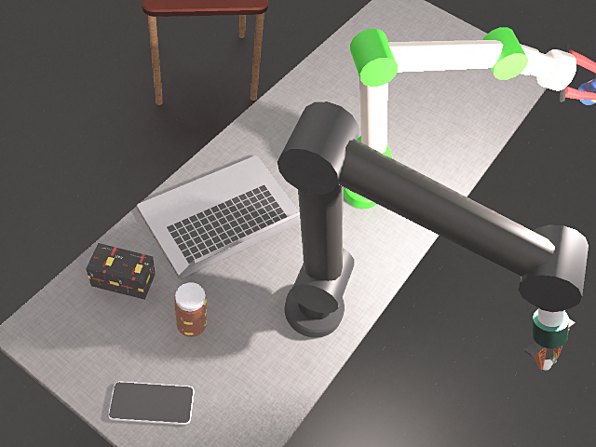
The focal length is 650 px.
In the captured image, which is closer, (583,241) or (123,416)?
(583,241)

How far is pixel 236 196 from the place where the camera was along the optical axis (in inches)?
61.69

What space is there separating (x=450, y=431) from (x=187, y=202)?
3.580ft

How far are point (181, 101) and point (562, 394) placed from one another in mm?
1763

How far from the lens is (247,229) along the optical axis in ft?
4.977

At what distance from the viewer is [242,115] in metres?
1.731

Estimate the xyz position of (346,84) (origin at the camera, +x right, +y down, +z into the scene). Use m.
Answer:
(0.139, -0.396, 1.843)

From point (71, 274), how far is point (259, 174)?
1.645ft

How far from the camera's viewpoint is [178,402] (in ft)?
4.190

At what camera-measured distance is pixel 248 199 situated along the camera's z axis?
156.4cm

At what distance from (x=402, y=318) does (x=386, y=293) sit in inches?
28.94

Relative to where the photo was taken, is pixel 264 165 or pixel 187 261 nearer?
pixel 187 261

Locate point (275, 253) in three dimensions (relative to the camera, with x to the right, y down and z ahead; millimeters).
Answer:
(-53, 70, 1503)

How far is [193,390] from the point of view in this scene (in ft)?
4.246

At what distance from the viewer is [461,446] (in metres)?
1.959

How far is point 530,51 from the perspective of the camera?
136.7 cm

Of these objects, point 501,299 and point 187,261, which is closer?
point 187,261
